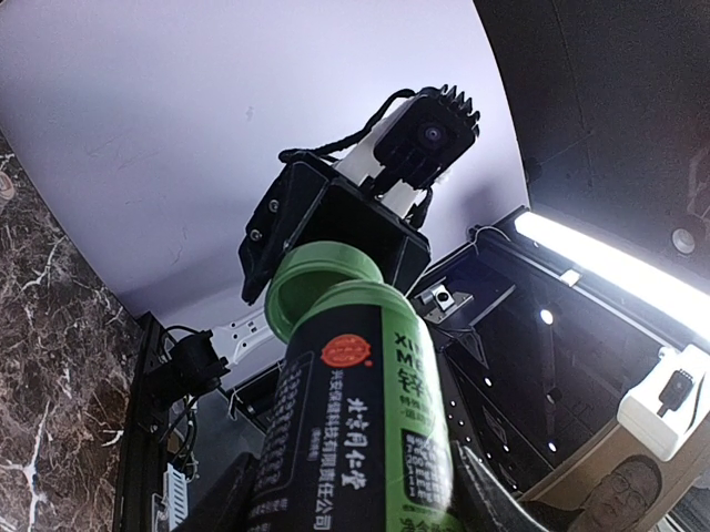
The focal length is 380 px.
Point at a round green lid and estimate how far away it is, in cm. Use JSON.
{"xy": [318, 265], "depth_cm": 14.0}
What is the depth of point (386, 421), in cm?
7.6
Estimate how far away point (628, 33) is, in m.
1.660
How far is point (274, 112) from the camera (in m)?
0.656
